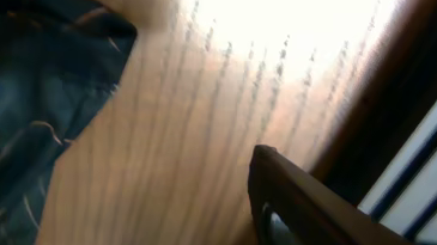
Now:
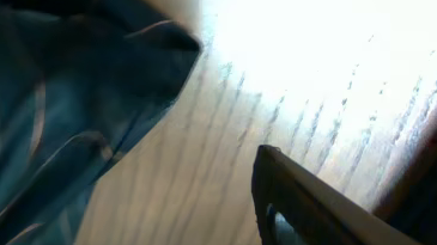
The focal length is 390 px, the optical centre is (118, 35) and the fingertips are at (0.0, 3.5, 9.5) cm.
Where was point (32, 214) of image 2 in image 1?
out of view
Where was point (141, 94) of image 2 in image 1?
[82, 82]
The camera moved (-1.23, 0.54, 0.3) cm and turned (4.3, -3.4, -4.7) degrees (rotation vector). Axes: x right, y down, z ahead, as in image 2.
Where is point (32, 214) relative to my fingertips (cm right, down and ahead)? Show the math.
In image 1: out of view, so can't triangulate
Estimated depth ≈ 14.5 cm
Right of the camera = (x − centre x) × depth ÷ focal length = (32 − 118) × 14.5 ÷ 390 = -3.2 cm
Down from the camera = (y − centre y) × depth ÷ focal length = (214 − 35) × 14.5 ÷ 390 = 6.7 cm
Offset = (right, down, depth) − fingertips = (-3.2, 6.7, 14.5) − (0.0, 3.5, 9.5) = (-3.2, 3.2, 5.0) cm
Is that point where the fingertips would close? no
